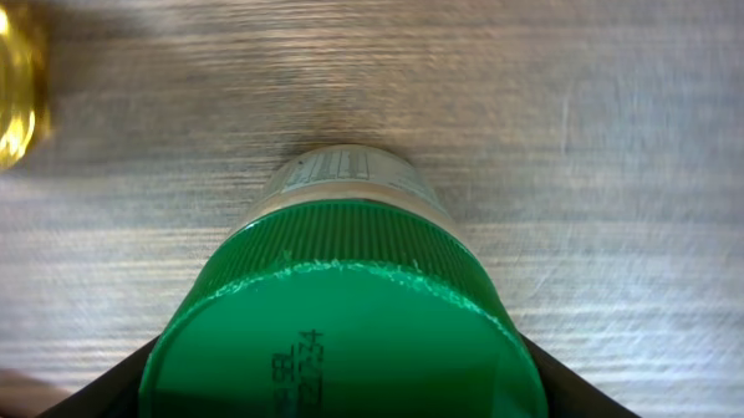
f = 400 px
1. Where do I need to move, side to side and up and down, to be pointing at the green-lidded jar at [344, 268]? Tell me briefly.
Roughly 0.1 cm to the right and 3.8 cm up.
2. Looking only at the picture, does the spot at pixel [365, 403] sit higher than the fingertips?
No.
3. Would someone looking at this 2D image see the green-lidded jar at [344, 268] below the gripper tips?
No.
